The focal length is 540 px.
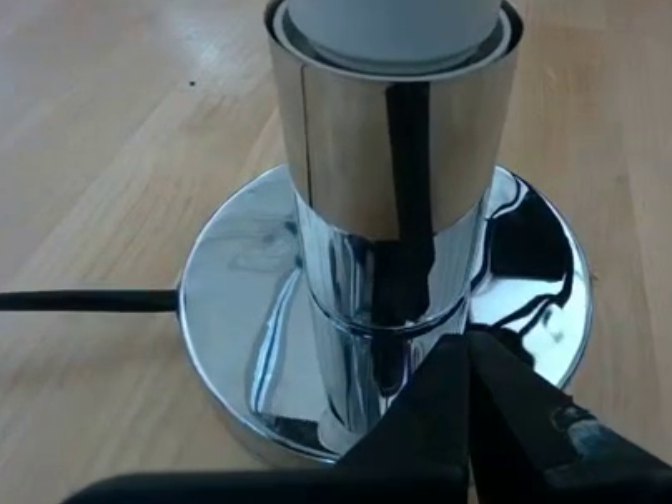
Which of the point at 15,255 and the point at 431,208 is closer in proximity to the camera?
the point at 431,208

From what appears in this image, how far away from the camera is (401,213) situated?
95 millimetres

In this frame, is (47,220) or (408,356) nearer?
(408,356)

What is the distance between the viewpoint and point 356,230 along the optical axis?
100mm

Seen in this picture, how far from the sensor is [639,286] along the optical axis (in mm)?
130

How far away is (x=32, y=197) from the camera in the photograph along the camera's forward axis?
166 mm

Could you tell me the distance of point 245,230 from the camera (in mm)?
155

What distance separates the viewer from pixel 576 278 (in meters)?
0.13

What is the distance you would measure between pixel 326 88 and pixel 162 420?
86 mm

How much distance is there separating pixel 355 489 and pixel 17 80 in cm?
21.4

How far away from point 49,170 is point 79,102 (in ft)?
0.11

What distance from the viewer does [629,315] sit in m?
0.12

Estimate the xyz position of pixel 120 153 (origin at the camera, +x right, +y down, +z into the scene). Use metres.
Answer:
(-0.065, -0.030, 0.177)

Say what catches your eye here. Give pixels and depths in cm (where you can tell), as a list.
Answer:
- shiny socket (393, 212): 9.5 cm
- black cord (30, 303)

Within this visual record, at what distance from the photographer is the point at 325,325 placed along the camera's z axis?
12.6 cm

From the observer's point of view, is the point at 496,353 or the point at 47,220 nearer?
the point at 496,353

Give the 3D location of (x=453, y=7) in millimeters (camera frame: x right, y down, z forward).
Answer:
(16, -33, 72)

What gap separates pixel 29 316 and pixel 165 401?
42mm
